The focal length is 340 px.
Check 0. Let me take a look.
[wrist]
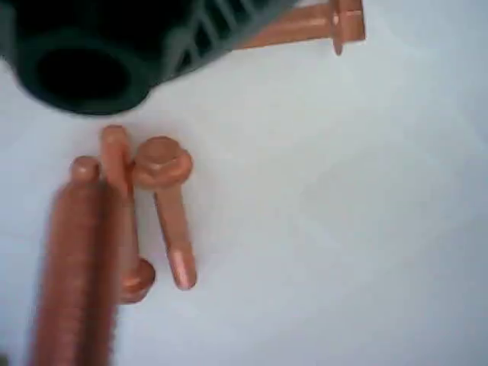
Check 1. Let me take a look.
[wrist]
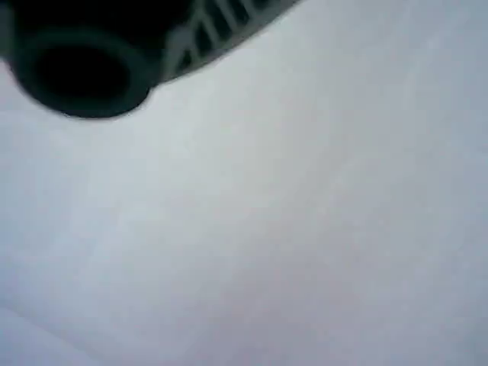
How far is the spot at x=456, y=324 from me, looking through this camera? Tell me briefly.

The distance between the lens and the spot at x=456, y=324 is 12.3 in.

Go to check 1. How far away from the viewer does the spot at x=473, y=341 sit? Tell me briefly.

The depth of the spot at x=473, y=341 is 12.2 in.

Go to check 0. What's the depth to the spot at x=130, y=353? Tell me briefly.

Relative to the camera, the spot at x=130, y=353 sits at a depth of 6.6 in.

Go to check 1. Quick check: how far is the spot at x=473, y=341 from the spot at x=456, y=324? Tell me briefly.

From the spot at x=473, y=341 to the spot at x=456, y=324 it is 0.8 in.

